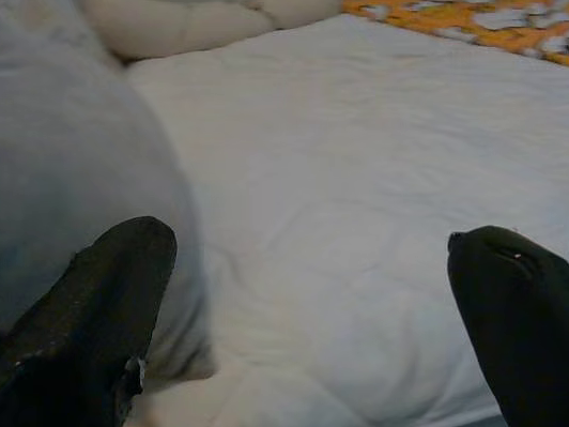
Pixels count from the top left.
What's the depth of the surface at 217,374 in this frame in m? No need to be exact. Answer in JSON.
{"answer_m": 0.35}

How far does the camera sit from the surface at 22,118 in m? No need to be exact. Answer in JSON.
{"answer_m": 0.30}

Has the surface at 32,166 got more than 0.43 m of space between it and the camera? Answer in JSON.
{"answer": false}

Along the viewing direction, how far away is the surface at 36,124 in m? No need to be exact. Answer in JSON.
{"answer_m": 0.30}

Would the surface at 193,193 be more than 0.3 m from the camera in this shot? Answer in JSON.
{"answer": true}

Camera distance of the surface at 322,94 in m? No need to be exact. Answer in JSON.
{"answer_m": 0.81}

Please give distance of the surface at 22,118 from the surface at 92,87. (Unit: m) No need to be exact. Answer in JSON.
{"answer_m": 0.12}

